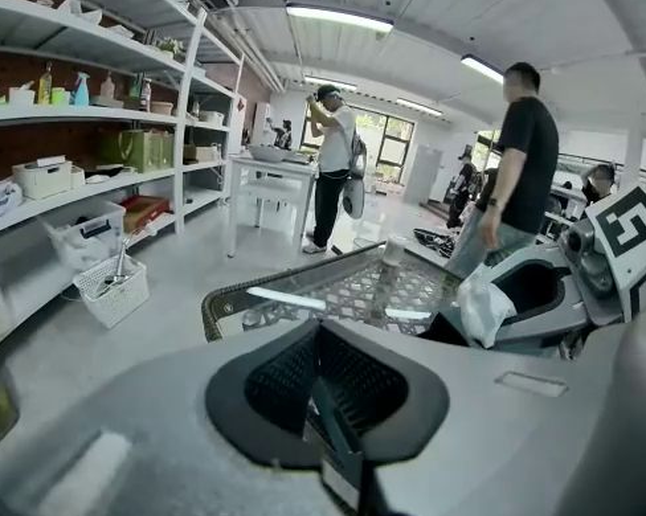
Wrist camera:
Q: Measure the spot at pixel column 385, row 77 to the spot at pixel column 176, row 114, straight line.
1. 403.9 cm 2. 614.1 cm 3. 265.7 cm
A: 1.
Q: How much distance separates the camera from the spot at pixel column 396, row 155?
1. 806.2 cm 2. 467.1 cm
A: 2.
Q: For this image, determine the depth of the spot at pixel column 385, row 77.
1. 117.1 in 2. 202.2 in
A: 1.
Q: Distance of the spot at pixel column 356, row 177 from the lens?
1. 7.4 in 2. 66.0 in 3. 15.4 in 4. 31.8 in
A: 2.
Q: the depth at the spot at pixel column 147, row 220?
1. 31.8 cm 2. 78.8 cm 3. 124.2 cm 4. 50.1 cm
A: 3.
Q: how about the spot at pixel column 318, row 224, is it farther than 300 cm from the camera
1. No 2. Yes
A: 1.
